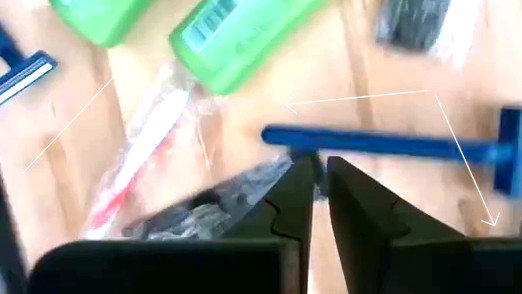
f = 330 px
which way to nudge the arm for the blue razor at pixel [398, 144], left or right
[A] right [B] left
[A] right

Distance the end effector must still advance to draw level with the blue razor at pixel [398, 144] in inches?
1.3 inches.

